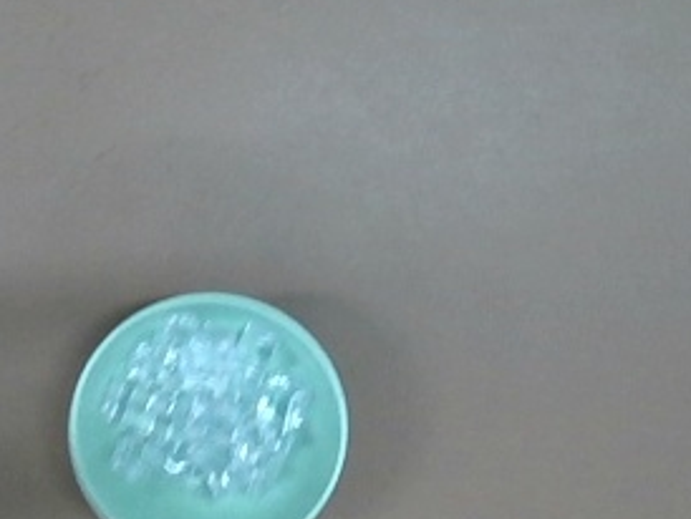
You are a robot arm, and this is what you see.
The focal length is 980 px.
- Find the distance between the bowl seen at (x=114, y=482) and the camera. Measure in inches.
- 18.9 inches
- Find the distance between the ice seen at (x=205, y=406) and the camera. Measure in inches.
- 19.3 inches
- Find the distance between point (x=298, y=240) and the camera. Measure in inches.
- 20.3 inches
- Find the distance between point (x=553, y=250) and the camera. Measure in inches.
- 20.9 inches
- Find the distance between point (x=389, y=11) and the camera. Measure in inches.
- 20.2 inches
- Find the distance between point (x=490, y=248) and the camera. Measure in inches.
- 20.8 inches
